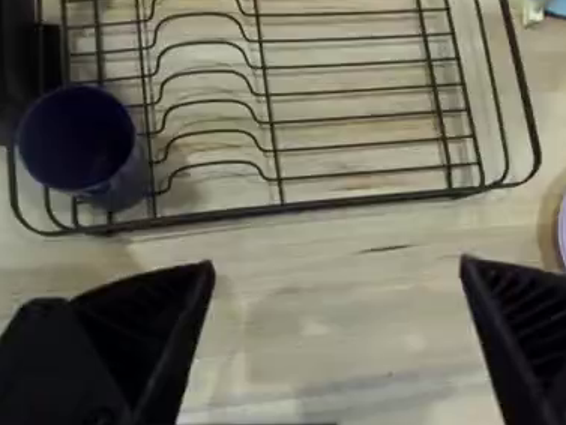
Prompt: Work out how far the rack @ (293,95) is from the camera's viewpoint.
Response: About 529 millimeters

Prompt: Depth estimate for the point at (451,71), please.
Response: About 547 millimeters

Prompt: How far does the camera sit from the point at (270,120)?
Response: About 522 millimeters

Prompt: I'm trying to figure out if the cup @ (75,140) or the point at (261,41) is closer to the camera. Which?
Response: The cup @ (75,140)

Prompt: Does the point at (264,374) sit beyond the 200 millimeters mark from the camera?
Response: Yep

